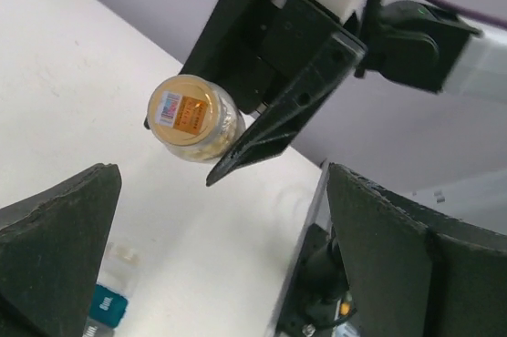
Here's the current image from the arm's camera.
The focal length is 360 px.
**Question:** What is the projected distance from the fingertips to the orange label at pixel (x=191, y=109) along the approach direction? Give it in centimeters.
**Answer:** 4.4

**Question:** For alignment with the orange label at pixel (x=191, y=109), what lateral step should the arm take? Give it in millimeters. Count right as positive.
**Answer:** -16

